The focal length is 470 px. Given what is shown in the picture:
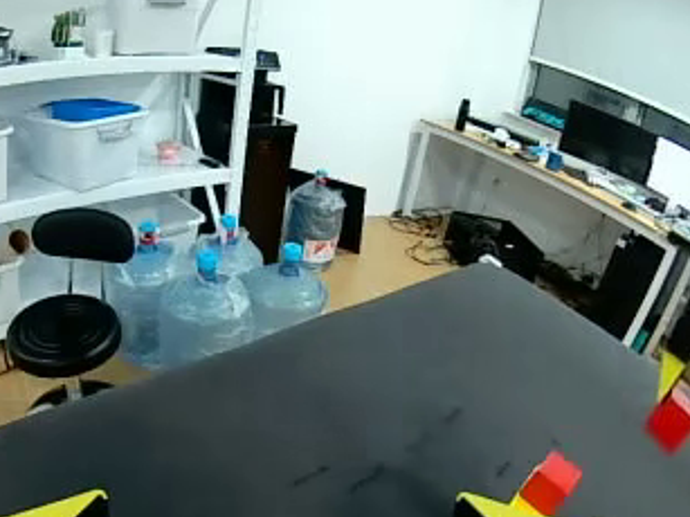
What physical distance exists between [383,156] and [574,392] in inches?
89.45

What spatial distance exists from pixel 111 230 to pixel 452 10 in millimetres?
2328

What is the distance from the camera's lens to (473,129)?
8.802 feet

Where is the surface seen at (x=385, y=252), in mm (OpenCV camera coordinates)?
(220, -33, 2569)

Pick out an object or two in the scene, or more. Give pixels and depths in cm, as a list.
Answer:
- loose red cube (670, 425): 24.8 cm

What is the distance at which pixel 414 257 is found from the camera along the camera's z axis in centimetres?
259.9

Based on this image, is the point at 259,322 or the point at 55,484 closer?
the point at 55,484

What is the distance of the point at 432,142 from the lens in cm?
292.6

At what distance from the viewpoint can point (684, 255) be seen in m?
2.055

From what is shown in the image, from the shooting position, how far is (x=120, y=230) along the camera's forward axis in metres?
1.109

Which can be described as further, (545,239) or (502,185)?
(502,185)

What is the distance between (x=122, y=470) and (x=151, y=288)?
3.361ft

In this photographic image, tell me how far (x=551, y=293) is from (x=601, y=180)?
72.0 centimetres

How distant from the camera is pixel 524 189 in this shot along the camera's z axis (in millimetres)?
2933

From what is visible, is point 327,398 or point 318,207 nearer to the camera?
point 327,398

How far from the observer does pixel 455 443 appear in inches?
17.91

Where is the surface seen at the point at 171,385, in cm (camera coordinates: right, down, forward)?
(-17.4, 12.7, 44.3)

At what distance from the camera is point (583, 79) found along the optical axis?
2.705 meters
